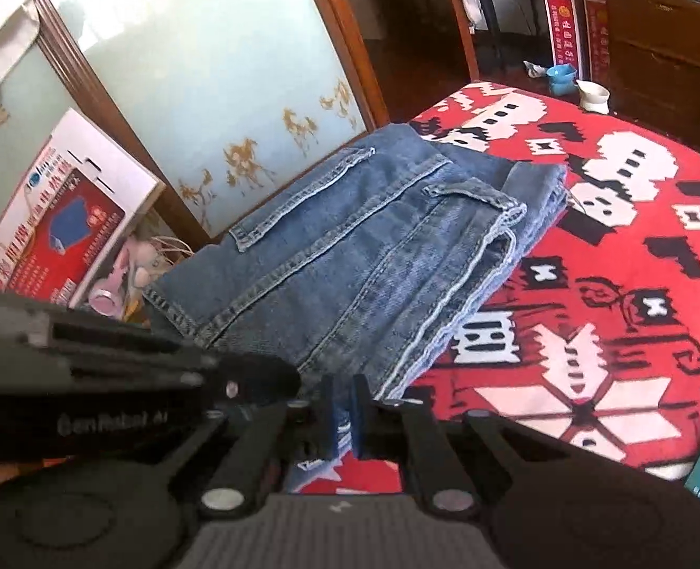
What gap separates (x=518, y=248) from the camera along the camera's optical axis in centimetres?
19.8

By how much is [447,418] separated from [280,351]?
90 mm

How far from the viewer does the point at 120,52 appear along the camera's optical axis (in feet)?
2.511

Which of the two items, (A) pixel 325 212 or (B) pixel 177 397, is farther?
(A) pixel 325 212

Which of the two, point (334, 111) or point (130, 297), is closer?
point (130, 297)

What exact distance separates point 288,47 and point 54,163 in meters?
0.750

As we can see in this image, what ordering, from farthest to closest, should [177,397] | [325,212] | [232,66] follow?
[232,66]
[325,212]
[177,397]

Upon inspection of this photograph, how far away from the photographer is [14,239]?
738mm

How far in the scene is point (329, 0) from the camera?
978mm

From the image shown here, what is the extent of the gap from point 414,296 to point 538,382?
2.92 inches

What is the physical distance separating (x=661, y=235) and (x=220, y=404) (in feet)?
0.856

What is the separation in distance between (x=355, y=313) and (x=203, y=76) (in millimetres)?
1047

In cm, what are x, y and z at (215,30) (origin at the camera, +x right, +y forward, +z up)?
(-36.9, 88.3, 71.3)

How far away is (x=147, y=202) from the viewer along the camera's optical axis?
85.0 cm

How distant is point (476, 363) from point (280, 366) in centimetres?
9.6

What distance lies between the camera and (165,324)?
0.809 feet

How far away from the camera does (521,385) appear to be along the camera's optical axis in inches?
6.71

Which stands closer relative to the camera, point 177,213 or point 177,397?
point 177,397

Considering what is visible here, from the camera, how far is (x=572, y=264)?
0.201 meters

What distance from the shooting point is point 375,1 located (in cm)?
194.7

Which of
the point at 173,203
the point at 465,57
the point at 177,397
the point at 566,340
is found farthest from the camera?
the point at 465,57

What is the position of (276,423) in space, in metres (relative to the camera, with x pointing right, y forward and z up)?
(-0.017, 0.087, -0.032)

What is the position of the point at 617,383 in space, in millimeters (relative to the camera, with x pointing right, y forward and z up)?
(128, 151, -46)
